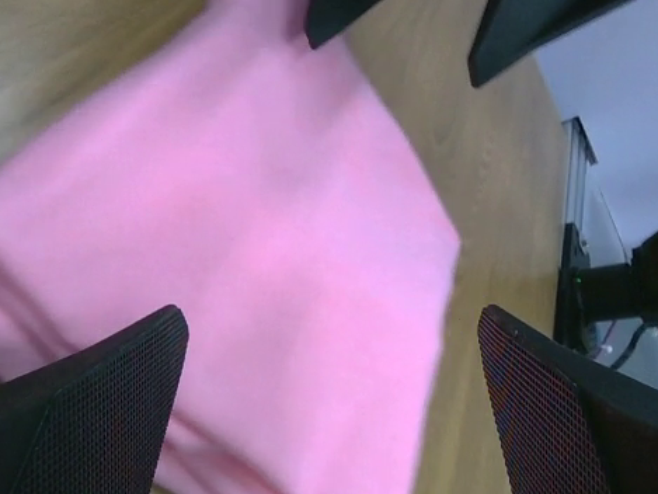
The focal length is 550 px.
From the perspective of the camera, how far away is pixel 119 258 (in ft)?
0.553

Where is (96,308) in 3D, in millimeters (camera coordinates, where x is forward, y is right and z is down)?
(159, -66, 17)

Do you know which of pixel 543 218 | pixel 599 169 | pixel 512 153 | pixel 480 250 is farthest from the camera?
pixel 599 169

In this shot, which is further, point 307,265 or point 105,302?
point 307,265

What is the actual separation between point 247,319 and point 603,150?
0.781 m

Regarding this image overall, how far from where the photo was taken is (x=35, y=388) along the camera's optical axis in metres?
0.090

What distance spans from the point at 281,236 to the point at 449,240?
0.146 metres

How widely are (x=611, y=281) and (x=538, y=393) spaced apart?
54.0 cm

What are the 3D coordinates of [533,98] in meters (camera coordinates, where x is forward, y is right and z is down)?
(0.674, 0.256, -0.185)

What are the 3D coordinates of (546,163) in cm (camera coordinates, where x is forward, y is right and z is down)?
(66.3, 26.7, -10.3)

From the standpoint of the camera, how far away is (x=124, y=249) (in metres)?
0.171

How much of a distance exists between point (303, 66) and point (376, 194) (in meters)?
0.073

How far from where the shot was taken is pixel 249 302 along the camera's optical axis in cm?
20.5

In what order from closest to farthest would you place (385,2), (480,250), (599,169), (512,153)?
(385,2) < (480,250) < (512,153) < (599,169)

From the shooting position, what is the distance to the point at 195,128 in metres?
0.202

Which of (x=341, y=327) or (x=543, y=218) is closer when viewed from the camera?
(x=341, y=327)

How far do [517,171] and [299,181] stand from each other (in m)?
0.388

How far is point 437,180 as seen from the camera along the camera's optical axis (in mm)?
405

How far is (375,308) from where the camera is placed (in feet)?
0.853

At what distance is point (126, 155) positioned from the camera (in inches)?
6.97

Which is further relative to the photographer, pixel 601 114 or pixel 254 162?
pixel 601 114

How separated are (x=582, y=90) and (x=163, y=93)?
2.375 ft

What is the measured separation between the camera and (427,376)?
278 millimetres
